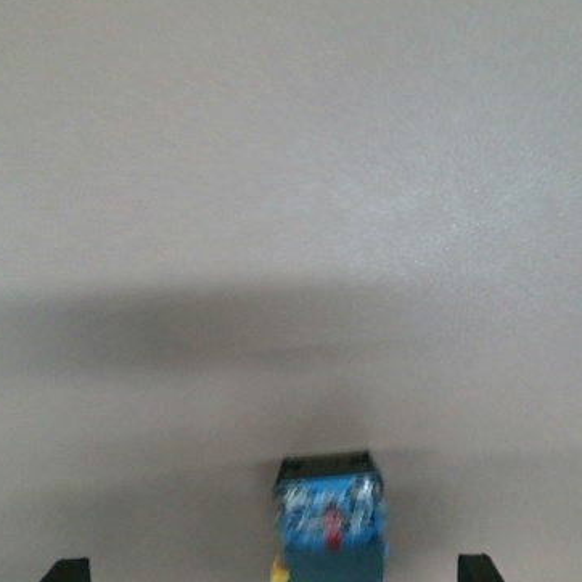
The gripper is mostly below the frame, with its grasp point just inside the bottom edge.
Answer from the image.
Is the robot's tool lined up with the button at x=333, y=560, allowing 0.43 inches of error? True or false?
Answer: false
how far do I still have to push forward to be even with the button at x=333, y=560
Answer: It's 3.2 centimeters.
